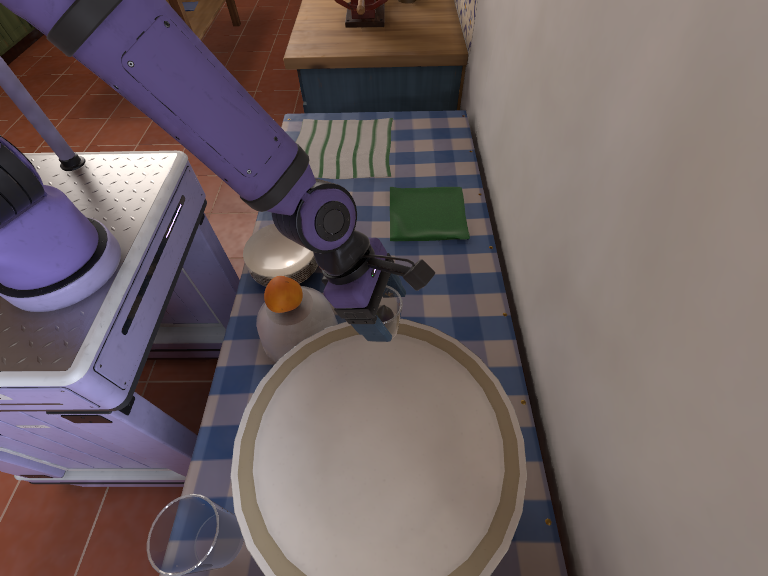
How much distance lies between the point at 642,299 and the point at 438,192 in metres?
0.723

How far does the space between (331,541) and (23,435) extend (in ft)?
2.849

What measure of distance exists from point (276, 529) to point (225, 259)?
2.903ft

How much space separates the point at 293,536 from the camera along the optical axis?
0.499 metres

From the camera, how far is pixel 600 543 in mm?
532

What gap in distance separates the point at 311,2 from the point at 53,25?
1.754 m

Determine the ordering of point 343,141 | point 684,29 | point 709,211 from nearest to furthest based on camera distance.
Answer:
point 709,211, point 684,29, point 343,141

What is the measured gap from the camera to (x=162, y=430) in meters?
0.870

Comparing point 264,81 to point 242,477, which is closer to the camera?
point 242,477

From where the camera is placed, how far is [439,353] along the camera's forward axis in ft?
2.103

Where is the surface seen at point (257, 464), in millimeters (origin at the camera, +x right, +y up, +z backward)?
(-176, -246, -548)

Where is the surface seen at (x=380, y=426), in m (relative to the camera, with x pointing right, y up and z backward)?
(-0.005, -0.207, -0.587)

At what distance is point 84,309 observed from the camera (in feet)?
2.164

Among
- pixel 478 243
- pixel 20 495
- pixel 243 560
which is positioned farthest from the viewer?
pixel 20 495

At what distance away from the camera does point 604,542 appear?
0.521 meters

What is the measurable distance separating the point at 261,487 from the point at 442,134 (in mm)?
1107

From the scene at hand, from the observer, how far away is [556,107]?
0.657 m

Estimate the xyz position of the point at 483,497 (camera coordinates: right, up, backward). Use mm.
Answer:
(132, -277, -520)

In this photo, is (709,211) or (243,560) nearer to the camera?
(709,211)

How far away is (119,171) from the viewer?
0.875m

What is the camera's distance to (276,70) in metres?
3.108

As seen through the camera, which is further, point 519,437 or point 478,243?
point 478,243

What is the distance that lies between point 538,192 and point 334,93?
104.5 cm
